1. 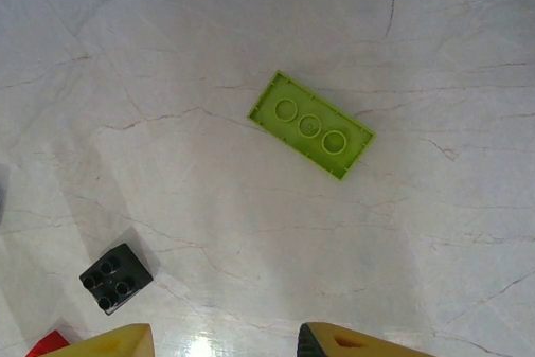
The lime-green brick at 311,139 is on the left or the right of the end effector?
right
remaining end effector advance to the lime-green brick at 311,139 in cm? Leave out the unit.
15.2
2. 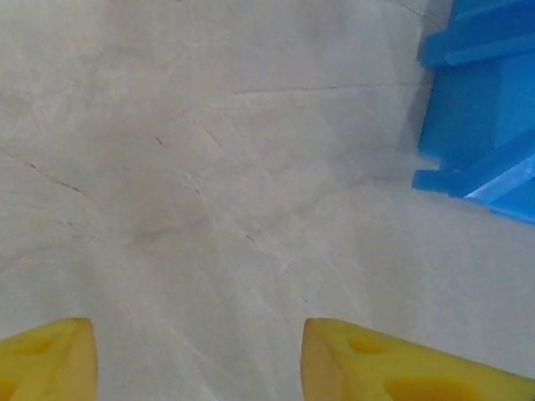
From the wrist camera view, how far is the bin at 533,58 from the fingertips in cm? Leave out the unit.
16.8
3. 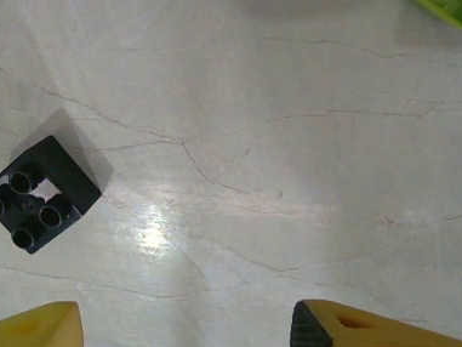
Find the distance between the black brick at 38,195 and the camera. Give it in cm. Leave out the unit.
18.1
